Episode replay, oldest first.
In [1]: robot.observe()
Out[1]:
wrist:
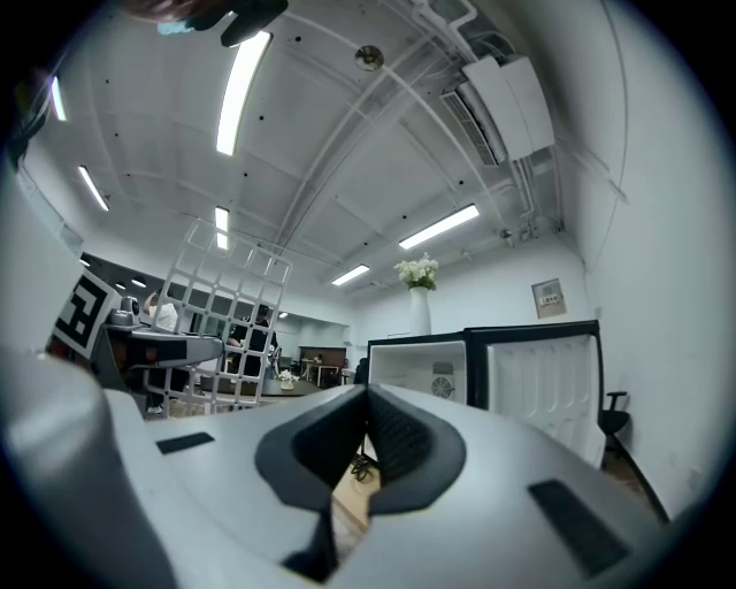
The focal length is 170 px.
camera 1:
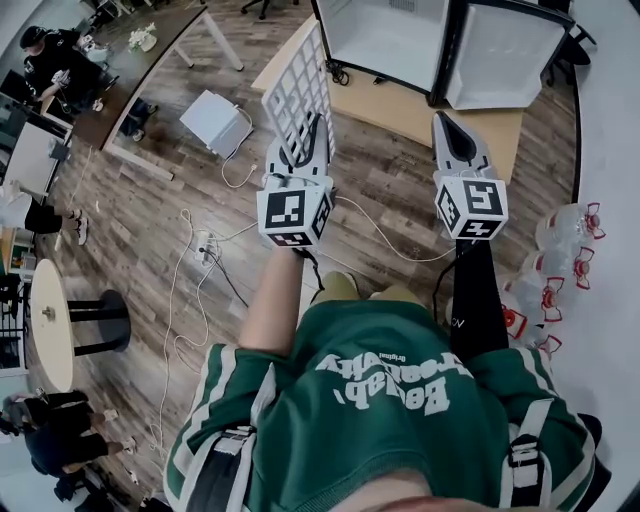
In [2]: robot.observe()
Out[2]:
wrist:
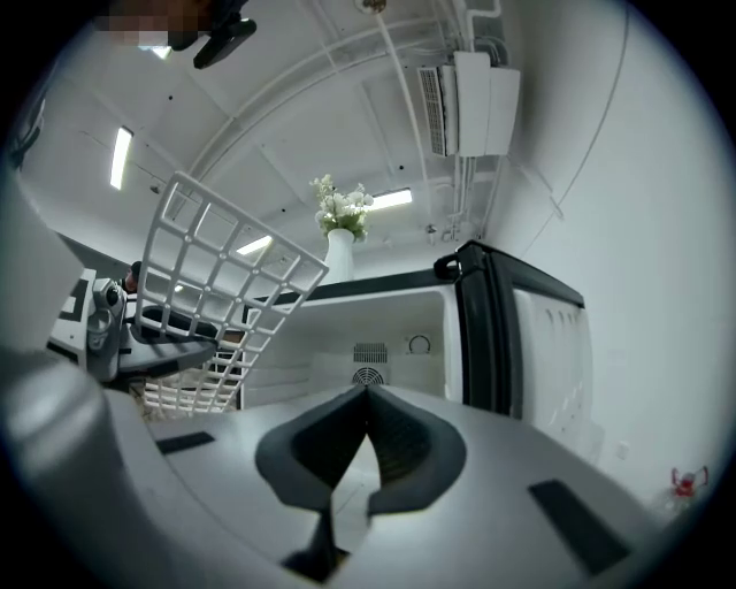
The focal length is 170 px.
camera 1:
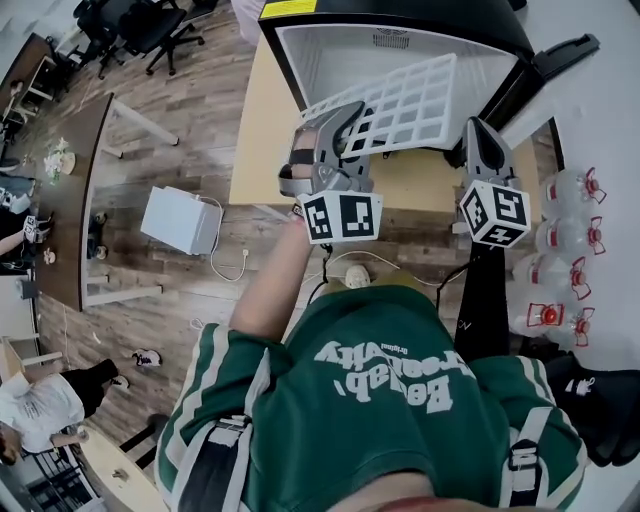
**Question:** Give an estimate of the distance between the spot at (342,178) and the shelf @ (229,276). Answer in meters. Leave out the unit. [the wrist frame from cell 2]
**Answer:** 3.61

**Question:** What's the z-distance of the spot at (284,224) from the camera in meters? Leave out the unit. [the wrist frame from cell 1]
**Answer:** 3.03

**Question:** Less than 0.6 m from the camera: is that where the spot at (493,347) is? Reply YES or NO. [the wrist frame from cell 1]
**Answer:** YES

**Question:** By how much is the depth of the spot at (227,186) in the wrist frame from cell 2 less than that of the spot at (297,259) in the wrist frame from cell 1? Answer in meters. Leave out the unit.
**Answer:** 2.08

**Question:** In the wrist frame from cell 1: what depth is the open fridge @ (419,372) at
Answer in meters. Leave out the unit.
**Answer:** 0.68

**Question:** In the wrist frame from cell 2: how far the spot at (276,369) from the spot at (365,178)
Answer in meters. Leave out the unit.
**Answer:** 2.70

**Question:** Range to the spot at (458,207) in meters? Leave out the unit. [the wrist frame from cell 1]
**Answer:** 2.30

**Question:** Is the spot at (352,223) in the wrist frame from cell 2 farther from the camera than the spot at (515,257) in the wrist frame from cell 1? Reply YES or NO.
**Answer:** NO

